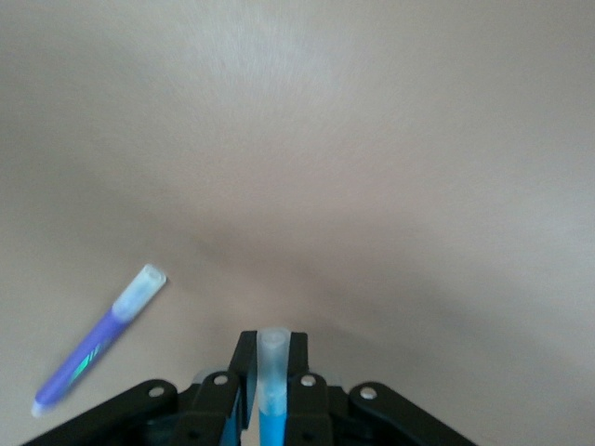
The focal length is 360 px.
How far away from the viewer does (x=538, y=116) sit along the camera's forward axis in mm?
191

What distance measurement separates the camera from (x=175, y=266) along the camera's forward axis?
22.2cm

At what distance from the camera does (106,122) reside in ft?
0.69

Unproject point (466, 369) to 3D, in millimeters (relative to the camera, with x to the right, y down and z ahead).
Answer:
(103, 90, 221)

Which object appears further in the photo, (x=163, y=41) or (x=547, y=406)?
(x=547, y=406)

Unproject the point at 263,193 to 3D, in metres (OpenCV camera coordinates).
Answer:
(-0.021, -0.018, 0.210)

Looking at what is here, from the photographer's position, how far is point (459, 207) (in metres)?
0.20

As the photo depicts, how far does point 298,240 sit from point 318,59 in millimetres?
101

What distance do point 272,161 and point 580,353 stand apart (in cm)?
21.6

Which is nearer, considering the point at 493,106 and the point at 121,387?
the point at 493,106

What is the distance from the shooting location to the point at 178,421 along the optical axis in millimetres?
93

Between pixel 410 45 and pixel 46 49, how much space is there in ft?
0.67

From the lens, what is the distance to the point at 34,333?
9.40 inches

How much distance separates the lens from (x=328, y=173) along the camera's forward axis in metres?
0.20

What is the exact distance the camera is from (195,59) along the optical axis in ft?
0.65

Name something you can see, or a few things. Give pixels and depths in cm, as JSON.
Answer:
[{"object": "slim bright blue felt-tip marker", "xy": [271, 419], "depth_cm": 15.4}]

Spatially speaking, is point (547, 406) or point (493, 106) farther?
point (547, 406)

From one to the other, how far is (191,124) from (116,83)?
4.9cm
